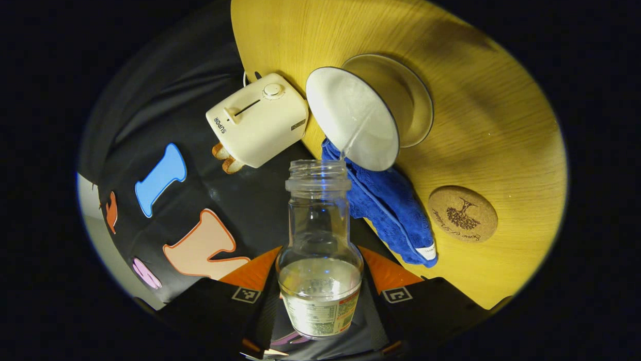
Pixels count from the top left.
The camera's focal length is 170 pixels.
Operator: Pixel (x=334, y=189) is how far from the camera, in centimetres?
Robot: 8.7
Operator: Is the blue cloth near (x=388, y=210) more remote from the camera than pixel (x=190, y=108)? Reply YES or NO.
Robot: NO
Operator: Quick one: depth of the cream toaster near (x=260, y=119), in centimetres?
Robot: 21.6
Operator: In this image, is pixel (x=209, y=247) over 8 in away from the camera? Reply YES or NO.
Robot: YES
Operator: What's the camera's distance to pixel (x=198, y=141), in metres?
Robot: 0.397
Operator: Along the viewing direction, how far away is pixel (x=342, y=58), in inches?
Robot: 4.7
